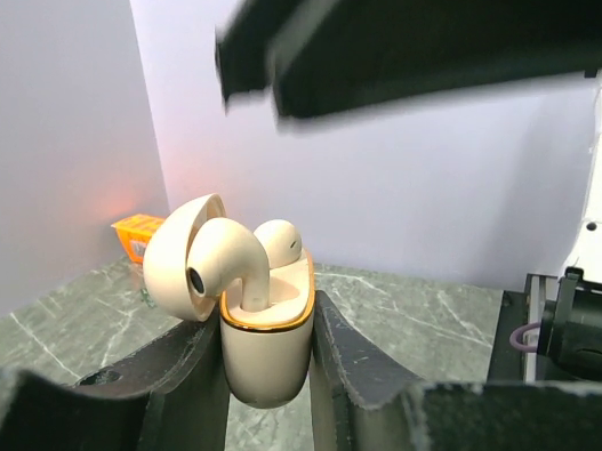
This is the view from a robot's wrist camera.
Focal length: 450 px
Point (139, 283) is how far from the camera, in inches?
30.3 inches

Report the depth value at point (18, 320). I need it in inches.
26.8 inches

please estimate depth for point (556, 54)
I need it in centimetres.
9.7 centimetres

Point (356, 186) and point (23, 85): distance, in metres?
0.551 metres

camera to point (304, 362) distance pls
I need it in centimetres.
10.8 centimetres

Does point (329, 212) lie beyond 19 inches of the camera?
yes

